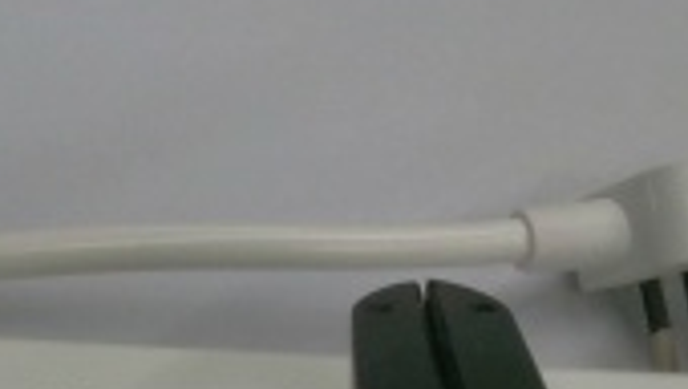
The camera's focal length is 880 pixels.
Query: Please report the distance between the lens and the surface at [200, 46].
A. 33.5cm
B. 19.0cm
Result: B
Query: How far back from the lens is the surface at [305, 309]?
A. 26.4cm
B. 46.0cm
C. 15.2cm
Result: C
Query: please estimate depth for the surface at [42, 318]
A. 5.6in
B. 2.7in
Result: A
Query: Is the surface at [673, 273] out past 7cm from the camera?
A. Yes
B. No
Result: A
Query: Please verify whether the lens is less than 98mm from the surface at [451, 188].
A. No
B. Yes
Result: A
